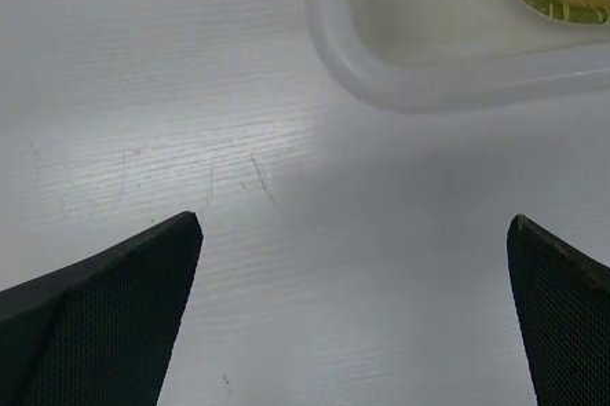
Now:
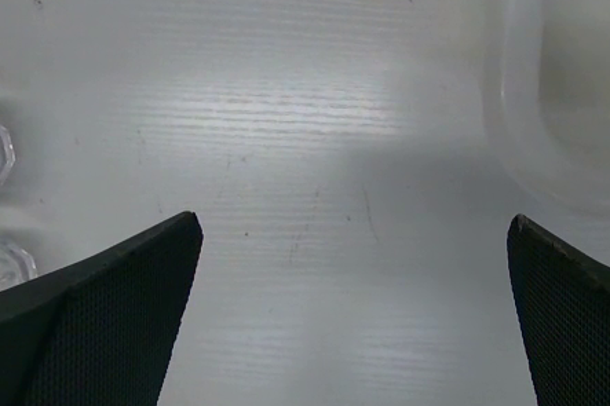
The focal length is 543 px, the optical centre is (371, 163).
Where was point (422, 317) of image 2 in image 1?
[326, 263]
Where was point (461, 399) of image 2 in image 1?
[376, 330]
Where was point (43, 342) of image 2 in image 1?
on the gripper
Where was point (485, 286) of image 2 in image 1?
[376, 224]
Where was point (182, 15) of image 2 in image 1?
[56, 31]
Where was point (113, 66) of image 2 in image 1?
out of view
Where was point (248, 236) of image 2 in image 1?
hidden
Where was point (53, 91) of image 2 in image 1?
out of view
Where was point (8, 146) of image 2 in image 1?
out of view
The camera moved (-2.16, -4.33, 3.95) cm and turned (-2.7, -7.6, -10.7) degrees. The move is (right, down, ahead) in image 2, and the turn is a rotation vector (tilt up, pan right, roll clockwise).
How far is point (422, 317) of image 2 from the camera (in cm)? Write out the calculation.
In image 1: (326, 263)
Lens distortion: small
Corrected for the turn = (326, 263) rotated by (2.7, 7.6, 10.7) degrees = (383, 233)
Parallax in y = 233 - 317 = -84 px
Pixels from centre = 233 - 163 = 70 px
Depth = (focal length * move down - pixels from centre * move ahead) / parallax = (543 * (-4.33) - 70 * 3.95) / (-84) = (-2351.19 - 276.5) / (-84) = -2627.69 / (-84) = 31.3 cm
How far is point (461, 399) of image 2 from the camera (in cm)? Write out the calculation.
In image 1: (376, 330)
Lens distortion: small
Corrected for the turn = (376, 330) rotated by (2.7, 7.6, 10.7) degrees = (419, 308)
Parallax in y = 308 - 399 = -91 px
Pixels from centre = 308 - 163 = 145 px
Depth = (focal length * move down - pixels from centre * move ahead) / parallax = (543 * (-4.33) - 145 * 3.95) / (-91) = (-2351.19 - 572.75) / (-91) = -2923.94 / (-91) = 32.1 cm
